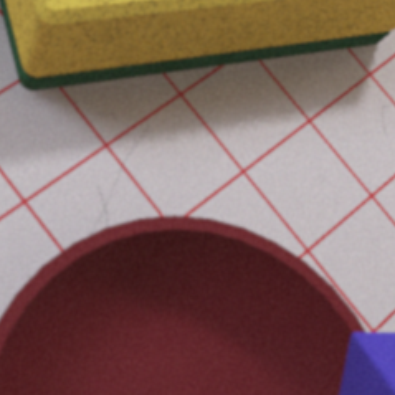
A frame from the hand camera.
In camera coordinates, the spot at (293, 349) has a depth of 15 centimeters.
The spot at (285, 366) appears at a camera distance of 15 centimeters.
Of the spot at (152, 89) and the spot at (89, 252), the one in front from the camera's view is the spot at (89, 252).
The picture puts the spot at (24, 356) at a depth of 13 centimeters.
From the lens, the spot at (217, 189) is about 17 centimeters away.
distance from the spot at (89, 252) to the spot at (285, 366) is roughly 5 centimeters
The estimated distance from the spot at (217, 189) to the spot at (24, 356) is 7 centimeters.
